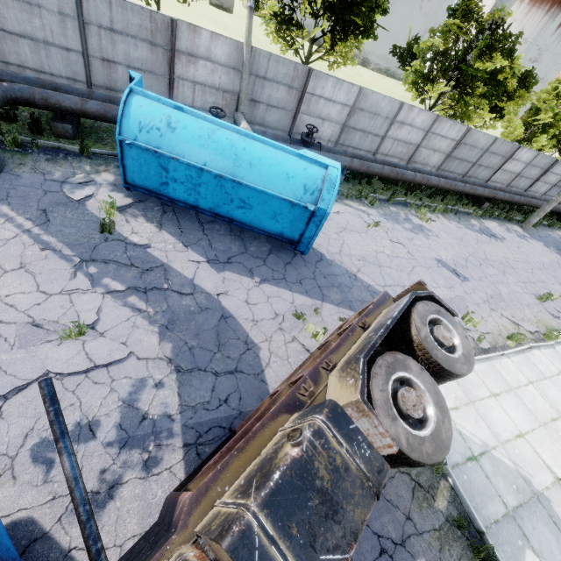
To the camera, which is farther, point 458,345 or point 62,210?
point 62,210

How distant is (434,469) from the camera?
18.9 ft

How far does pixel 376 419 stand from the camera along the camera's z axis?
2961 mm

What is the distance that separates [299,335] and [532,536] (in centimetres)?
595

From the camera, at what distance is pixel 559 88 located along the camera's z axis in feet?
68.4

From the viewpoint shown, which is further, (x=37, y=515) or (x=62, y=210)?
(x=62, y=210)

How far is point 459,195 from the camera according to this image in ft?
61.8

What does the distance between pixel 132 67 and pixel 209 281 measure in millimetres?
9766

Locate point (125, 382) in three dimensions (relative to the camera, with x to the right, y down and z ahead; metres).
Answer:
(-2.77, 1.83, 5.02)

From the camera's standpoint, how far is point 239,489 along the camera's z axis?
2.35 metres

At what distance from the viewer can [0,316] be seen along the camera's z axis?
5.10 m

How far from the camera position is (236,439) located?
11.4 ft

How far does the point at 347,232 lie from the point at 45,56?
12581 millimetres

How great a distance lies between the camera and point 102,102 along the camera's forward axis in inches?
382

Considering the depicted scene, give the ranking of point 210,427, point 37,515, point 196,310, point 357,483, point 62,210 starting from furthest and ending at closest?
point 62,210 → point 196,310 → point 210,427 → point 37,515 → point 357,483

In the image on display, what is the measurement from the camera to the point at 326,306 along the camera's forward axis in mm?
7992

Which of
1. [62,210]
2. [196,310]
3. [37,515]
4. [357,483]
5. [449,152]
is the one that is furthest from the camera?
[449,152]

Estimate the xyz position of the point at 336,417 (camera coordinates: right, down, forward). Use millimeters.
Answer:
(507, 1248, 2553)

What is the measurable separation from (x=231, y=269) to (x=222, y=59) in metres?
9.53

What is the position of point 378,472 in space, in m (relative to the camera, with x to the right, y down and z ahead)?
(0.85, 1.67, 2.44)

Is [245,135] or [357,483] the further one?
[245,135]

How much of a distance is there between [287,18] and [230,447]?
20.2 metres

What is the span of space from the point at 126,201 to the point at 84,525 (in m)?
7.72
